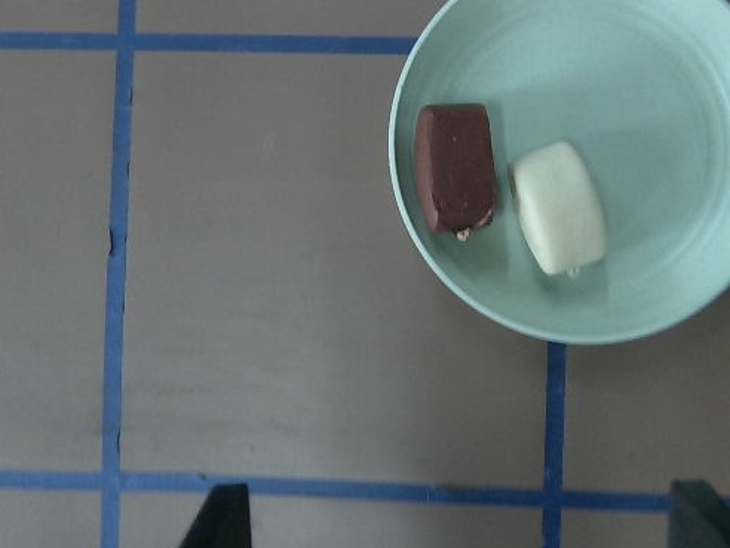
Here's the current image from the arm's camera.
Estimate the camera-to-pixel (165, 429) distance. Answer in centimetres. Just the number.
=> 38.8
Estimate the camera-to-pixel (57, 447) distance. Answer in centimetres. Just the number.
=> 39.3
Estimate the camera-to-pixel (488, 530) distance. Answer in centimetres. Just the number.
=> 37.2
